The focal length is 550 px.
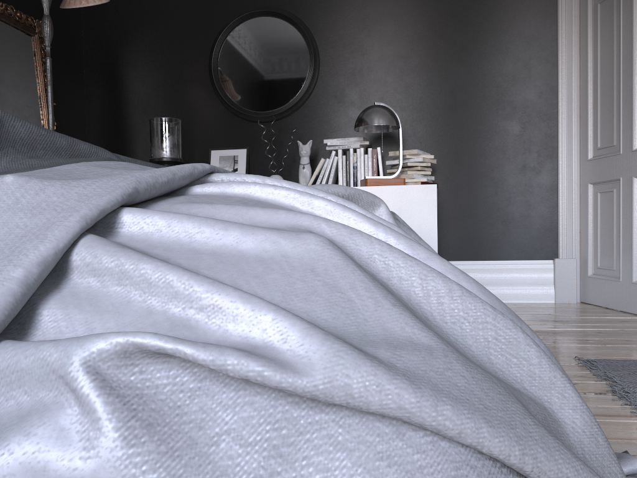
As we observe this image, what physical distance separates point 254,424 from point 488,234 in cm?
407

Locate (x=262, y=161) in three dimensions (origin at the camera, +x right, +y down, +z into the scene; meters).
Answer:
(-0.46, -0.73, 4.54)

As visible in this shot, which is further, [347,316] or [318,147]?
[318,147]

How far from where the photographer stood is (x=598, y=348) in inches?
104

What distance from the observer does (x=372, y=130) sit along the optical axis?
4009 millimetres

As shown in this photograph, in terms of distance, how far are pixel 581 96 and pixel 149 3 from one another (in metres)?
3.55

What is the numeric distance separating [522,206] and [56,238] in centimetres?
412

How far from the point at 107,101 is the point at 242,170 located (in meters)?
1.36

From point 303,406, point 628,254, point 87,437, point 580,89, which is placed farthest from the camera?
point 580,89

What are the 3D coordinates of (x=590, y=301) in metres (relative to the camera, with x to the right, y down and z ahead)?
(2.01, 0.38, 4.08)

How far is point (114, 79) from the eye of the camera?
4.71 m

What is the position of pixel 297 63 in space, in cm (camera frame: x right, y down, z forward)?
(-17, -150, 443)

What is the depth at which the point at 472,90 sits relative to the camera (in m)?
4.26

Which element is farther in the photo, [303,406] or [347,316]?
[347,316]

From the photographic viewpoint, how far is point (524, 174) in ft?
13.9

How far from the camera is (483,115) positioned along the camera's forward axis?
4256mm

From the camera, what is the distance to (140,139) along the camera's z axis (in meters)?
4.70

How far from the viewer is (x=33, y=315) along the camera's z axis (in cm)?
54

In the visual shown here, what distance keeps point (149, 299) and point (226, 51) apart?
4.36m

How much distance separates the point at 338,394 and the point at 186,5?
15.7 ft

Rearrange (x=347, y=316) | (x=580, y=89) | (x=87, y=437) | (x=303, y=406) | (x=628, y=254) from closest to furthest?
(x=87, y=437), (x=303, y=406), (x=347, y=316), (x=628, y=254), (x=580, y=89)

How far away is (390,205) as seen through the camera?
3.75 metres
